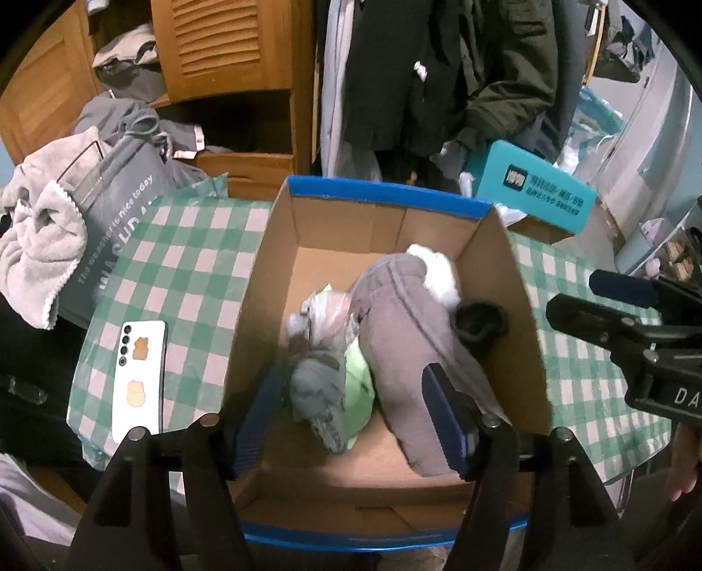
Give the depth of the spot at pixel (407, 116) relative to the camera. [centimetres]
I'd estimate 45.9 centimetres.

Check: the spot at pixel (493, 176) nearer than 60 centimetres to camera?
yes

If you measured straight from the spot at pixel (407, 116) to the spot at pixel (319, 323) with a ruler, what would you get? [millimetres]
They're about 484 millimetres apart.

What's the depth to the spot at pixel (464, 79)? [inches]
Approximately 15.4 inches.

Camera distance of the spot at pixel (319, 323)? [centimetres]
Somewhere near 21.9 centimetres.

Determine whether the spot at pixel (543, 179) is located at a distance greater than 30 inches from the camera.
no

